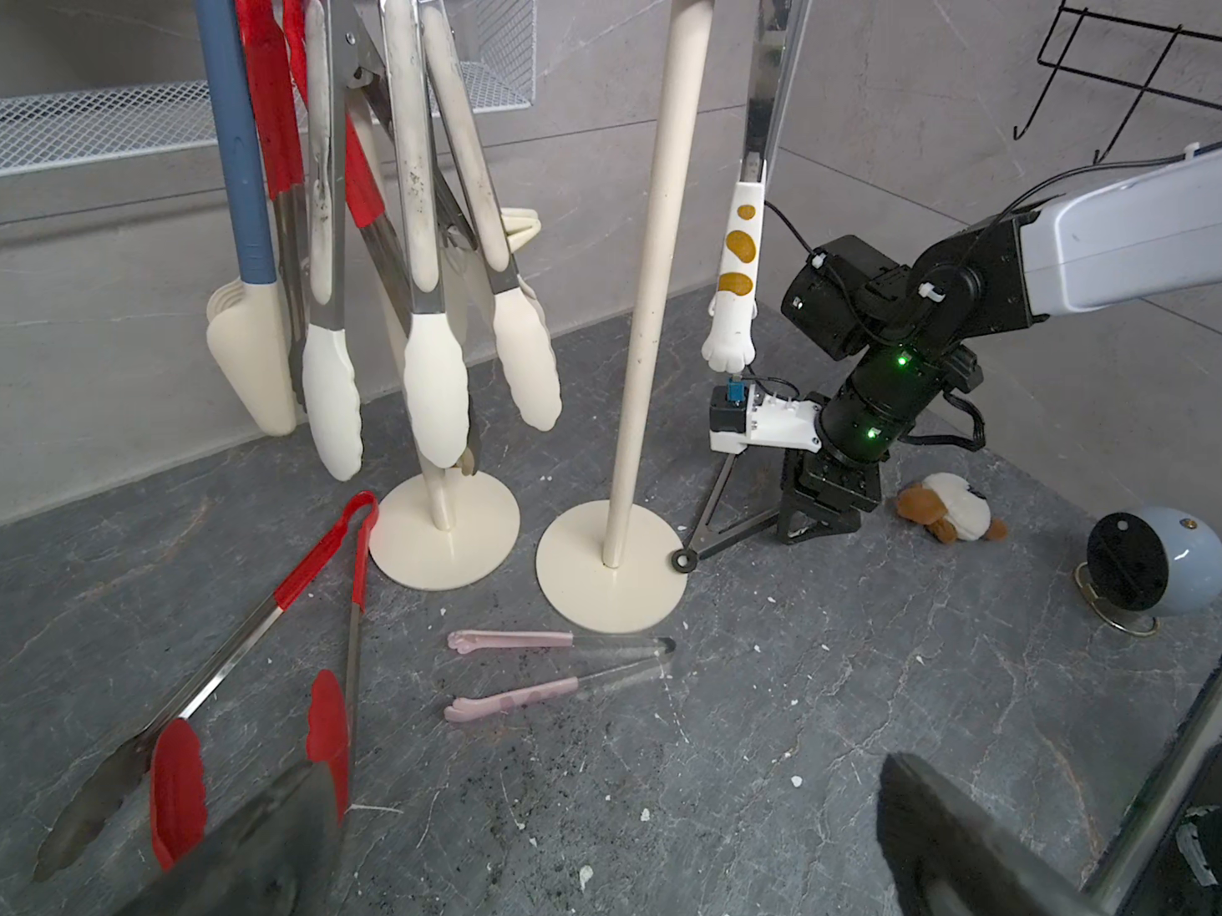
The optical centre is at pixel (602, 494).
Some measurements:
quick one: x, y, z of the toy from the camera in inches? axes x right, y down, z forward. (12.9, 0.9, 21.8)
